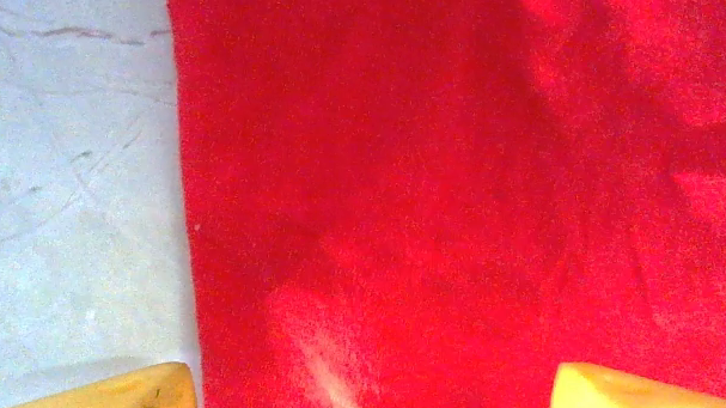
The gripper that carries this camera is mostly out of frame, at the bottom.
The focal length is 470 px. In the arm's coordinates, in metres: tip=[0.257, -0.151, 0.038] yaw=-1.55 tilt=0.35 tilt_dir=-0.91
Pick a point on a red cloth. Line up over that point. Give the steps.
Red cloth: at (450, 187)
Spot straight below the gripper: (348, 337)
Gap right in the image ≈ 0.025 m
Gap up in the image ≈ 0.035 m
Image right, in the arm's axes = (cos(yaw), sin(yaw)) = (cos(-1.55), sin(-1.55)) = (0.021, -1.000)
Image up, in the arm's axes = (-sin(yaw), cos(yaw)) = (1.000, 0.021)
Move = gap right × image right + gap up × image up = 0.025 × (0.021, -1.000) + 0.035 × (1.000, 0.021) = (0.036, -0.024) m
Goal = tip + move = (0.257, -0.151) + (0.036, -0.024) = (0.293, -0.175) m
Distance to move = √(0.036² + (-0.024)²) = 0.043 m
Lined up before moving (within 0.02 m)? 0.043 ≥ 0.02, so no
